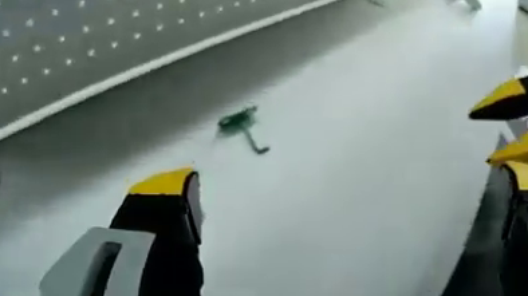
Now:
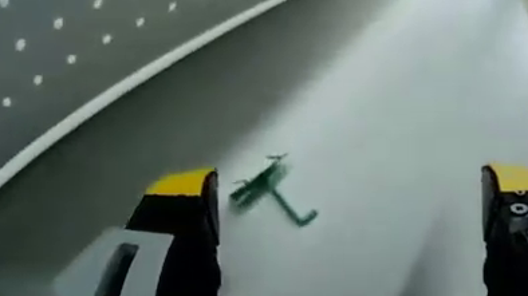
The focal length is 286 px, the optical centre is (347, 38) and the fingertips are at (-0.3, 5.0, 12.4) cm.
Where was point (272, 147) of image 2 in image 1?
[247, 104]
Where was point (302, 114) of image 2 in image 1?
[275, 92]
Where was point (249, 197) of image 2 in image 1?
[229, 133]
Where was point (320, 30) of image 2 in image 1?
[304, 44]
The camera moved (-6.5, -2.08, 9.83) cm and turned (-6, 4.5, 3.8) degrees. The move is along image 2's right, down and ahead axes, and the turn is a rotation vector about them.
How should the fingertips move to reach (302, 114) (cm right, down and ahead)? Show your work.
In image 1: (275, 92)
Lens distortion: small
With the camera's turn undone = (275, 92) rotated by (6, -4.5, -3.8) degrees = (255, 68)
Disparity in x = 255 - 302 = -47 px
Pixels from centre = 255 - 347 = -92 px
Depth = (focal length * move right - pixels from centre * move ahead) / disparity = (286 * (-6.5) - (-92) * 9.83) / (-47) = (-1859 - (-904.36)) / (-47) = -954.64 / (-47) = 20.3 cm
Right of the camera ≈ -3.3 cm
Down from the camera ≈ 5.6 cm
From the fingertips = (right, down, depth) - fingertips = (-3.3, 5.6, 20.3) - (-0.3, 5.0, 12.4) = (-3.0, 0.6, 7.9) cm
If I closed now, would that point be between the fingertips? no
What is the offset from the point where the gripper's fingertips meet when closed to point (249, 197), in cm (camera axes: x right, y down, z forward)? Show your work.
In image 1: (229, 133)
Lens distortion: too large to triangulate
Estimated depth ≈ 13.8 cm
Right of the camera ≈ -5.6 cm
Down from the camera ≈ 9.1 cm
From the fingertips = (right, down, depth) - fingertips = (-5.6, 9.1, 13.8) - (-0.3, 5.0, 12.4) = (-5.3, 4.1, 1.4) cm
If I closed now, would that point be between the fingertips? no
